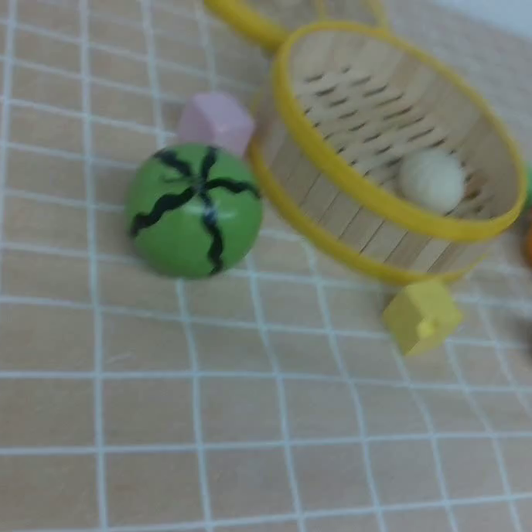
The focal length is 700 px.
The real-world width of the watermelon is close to 0.074 m.
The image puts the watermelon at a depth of 0.367 m.
